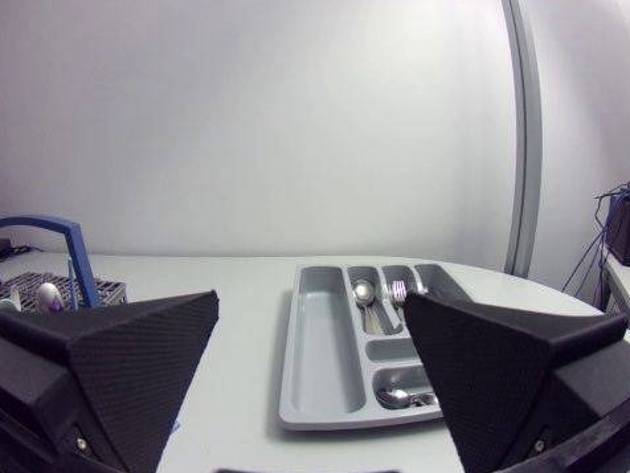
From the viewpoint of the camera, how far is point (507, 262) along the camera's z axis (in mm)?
656

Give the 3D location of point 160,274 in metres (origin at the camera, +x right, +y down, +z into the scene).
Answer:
(-0.369, 0.096, 0.653)

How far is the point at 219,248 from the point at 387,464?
705 mm

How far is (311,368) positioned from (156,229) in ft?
2.115

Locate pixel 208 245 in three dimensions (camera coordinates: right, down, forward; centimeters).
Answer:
(-29.6, 2.8, 80.3)

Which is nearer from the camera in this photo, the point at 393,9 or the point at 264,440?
the point at 264,440

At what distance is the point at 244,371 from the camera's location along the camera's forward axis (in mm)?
348

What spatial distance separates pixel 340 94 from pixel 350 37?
0.564 feet

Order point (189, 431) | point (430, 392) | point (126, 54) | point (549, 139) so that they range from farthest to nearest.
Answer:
point (549, 139) > point (126, 54) > point (430, 392) > point (189, 431)

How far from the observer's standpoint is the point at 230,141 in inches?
28.95

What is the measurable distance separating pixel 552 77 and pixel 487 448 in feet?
4.010

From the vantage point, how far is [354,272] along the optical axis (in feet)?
1.845

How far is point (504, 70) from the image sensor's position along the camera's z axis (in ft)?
2.361

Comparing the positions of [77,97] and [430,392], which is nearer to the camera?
[430,392]

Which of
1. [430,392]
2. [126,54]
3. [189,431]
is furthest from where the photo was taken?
[126,54]

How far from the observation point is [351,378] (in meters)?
0.332

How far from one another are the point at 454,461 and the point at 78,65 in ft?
4.033

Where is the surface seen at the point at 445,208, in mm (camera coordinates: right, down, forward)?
(382, -79, 822)

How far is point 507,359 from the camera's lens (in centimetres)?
4.9

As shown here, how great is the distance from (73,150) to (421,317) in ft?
3.407

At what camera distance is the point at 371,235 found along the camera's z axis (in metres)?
0.828

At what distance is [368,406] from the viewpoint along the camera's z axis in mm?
250
